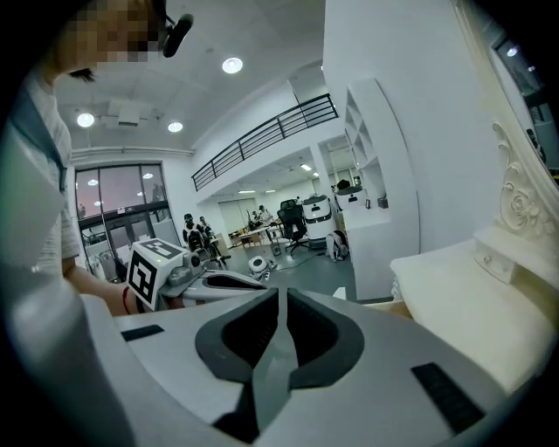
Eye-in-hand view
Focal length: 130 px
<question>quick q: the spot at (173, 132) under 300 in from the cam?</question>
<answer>Yep.</answer>
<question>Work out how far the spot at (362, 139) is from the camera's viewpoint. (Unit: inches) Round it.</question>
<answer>38 in.</answer>
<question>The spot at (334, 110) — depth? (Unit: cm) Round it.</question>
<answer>254 cm.</answer>
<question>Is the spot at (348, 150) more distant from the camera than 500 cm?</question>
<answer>Nope.</answer>
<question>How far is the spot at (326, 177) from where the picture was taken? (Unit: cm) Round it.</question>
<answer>300 cm.</answer>
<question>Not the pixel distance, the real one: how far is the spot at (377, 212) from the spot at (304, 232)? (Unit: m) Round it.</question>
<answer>1.73 m.</answer>
